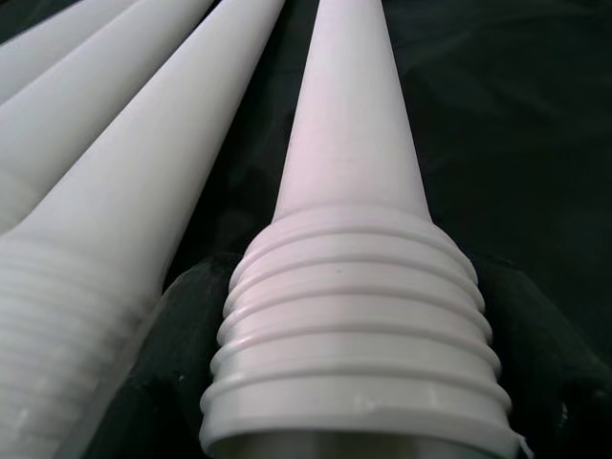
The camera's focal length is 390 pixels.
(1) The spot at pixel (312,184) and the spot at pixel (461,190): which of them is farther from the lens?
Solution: the spot at pixel (461,190)
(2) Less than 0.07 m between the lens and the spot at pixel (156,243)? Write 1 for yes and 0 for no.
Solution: 0
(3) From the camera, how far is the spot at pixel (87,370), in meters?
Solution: about 0.069 m
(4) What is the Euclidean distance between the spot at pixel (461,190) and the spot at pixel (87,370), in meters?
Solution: about 0.112 m
